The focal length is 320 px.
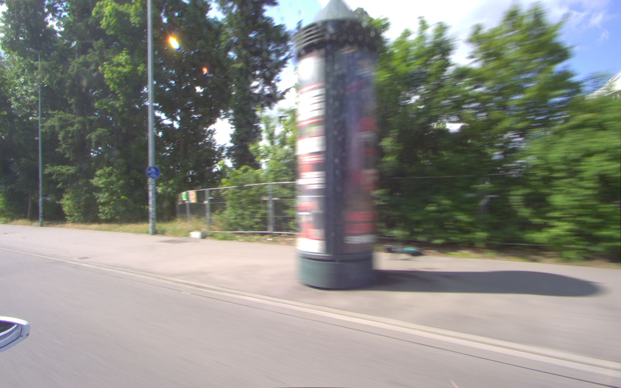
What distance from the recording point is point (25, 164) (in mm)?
26663

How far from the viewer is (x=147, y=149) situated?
20.2 m

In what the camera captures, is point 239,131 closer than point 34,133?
Yes

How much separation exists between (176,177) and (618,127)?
67.7 ft

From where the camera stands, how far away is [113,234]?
50.2 ft

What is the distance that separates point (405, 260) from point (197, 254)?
5920 millimetres

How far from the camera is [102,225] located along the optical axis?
19328mm

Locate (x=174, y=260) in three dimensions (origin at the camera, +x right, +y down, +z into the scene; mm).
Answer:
(-3690, 1558, 8569)

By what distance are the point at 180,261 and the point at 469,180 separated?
8.12 metres

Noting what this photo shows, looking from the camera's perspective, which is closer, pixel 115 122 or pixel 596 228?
pixel 596 228

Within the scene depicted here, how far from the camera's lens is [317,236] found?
555 cm

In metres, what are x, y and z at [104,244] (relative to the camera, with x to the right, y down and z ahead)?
(-7.66, 1.61, 11.78)

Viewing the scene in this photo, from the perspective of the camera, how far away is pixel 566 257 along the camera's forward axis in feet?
23.9

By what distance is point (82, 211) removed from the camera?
22.3 meters

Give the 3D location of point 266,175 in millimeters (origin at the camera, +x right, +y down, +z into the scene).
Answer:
(-1917, -1005, 13519)

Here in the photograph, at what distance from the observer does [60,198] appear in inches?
1008

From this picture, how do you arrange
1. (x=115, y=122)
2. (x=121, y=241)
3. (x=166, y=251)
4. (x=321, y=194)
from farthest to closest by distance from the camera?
(x=115, y=122) > (x=121, y=241) > (x=166, y=251) > (x=321, y=194)

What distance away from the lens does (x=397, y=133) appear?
8.73 metres

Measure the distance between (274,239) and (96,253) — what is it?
18.4 feet

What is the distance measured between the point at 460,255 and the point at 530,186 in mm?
2461

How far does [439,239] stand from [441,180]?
70.9 inches

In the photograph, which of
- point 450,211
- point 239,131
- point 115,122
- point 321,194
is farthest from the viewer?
point 115,122

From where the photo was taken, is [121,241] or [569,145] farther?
[121,241]
